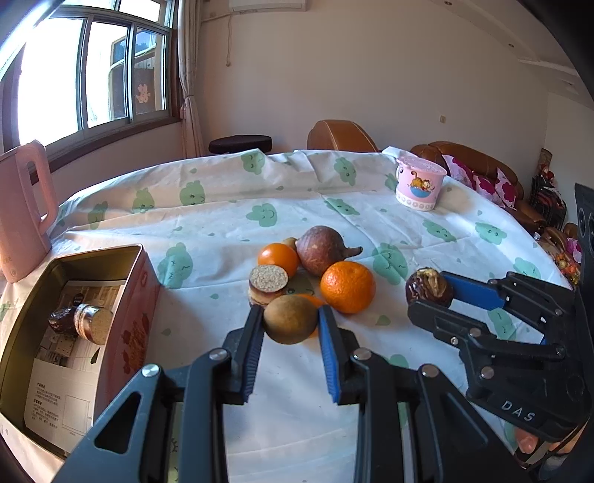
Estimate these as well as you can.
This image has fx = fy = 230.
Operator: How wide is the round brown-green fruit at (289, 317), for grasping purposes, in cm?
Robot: It's about 2.6cm across.
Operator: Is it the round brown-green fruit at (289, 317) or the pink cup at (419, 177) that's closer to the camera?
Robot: The round brown-green fruit is the nearer one.
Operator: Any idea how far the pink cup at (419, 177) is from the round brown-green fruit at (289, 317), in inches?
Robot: Estimated: 14.5in.
